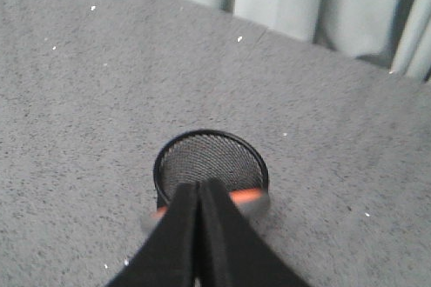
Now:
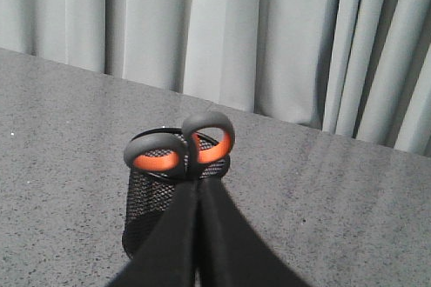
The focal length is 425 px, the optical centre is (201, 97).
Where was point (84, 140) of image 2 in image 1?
[121, 91]
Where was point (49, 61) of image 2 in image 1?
out of view
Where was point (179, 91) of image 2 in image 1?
[230, 11]
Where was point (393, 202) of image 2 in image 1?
out of view
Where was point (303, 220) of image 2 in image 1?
[350, 210]
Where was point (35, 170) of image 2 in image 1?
[71, 135]
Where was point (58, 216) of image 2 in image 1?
[93, 199]
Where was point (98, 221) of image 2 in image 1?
[132, 207]
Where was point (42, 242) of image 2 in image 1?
[76, 233]
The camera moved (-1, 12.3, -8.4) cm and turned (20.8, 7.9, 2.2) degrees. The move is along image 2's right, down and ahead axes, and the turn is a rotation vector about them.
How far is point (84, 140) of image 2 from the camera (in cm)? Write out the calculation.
In image 1: (121, 91)
Lens distortion: small
Without the rotation = (121, 91) rotated by (-20.8, -7.9, -2.2) degrees = (53, 260)
Disparity in y = 260 - 140 = 120 px
Pixels from centre = 260 - 97 = 163 px
Depth = (focal length * move down - pixels from centre * move ahead) / disparity = (425 * 12.3 - 163 * (-8.4)) / 120 = (5227.5 - (-1369.2)) / 120 = 6596.7 / 120 = 55.0 cm
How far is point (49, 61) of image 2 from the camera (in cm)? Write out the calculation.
In image 1: out of view, so can't triangulate
Depth by eye ~ 80.7 cm
